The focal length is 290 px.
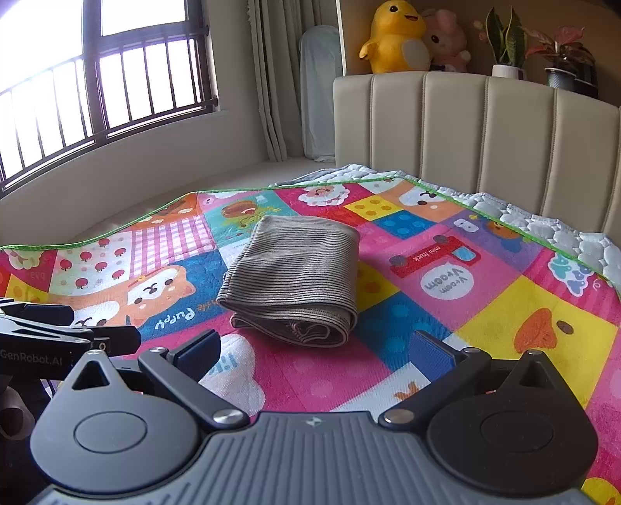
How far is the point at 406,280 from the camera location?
1.328 feet

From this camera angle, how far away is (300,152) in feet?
5.612

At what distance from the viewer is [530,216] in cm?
56.2

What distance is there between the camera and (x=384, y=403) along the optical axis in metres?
0.252

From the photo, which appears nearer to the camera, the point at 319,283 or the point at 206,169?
the point at 319,283

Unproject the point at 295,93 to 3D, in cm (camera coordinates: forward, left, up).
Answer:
(153.7, 11.1, 102.7)

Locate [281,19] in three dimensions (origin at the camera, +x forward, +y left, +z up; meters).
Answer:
(1.261, 0.193, 1.456)

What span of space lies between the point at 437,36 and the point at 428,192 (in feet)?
2.728

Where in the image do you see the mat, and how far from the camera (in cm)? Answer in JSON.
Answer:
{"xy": [484, 295], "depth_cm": 35.8}

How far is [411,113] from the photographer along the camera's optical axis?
732 millimetres

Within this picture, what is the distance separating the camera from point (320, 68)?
1370mm

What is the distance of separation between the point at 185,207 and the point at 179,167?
0.859 m

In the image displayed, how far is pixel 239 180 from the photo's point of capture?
4.569 ft

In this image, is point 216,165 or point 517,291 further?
point 216,165

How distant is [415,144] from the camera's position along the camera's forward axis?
76.7cm

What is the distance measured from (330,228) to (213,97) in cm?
146.1

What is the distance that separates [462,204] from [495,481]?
64.7 centimetres

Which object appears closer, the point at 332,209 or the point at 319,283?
the point at 319,283

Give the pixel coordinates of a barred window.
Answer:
[97, 85]
